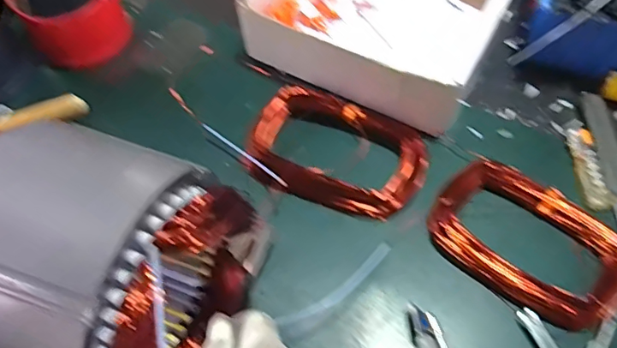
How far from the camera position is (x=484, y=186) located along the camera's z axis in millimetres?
479

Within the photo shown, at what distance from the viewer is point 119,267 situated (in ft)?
0.852

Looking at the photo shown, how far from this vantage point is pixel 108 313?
258mm

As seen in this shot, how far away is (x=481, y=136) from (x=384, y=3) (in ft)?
0.597

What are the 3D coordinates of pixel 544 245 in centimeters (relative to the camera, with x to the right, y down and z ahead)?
(22.7, 6.8, 46.3)

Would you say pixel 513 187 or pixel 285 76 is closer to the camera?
pixel 513 187

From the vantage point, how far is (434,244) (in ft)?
1.492

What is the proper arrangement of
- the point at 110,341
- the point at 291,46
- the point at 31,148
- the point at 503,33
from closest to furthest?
1. the point at 110,341
2. the point at 31,148
3. the point at 291,46
4. the point at 503,33

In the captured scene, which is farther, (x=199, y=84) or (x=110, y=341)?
(x=199, y=84)

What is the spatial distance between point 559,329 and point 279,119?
33.2cm

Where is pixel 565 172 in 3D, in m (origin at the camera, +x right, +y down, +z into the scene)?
(0.274, -0.001, 0.520)

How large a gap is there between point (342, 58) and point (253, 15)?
0.331 feet

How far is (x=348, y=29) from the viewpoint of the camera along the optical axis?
1.819ft

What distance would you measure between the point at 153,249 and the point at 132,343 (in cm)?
4.8

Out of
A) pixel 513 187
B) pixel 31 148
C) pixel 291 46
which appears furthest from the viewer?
pixel 291 46

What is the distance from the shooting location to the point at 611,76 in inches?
20.97

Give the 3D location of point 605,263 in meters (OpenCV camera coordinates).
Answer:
(0.269, 0.081, 0.434)

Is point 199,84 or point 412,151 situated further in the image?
point 199,84

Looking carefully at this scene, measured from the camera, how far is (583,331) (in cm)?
41.2

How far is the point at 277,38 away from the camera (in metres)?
0.539

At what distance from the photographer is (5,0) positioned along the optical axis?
0.538 m

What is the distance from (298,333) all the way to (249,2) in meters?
0.329

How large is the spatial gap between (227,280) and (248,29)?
0.282 meters
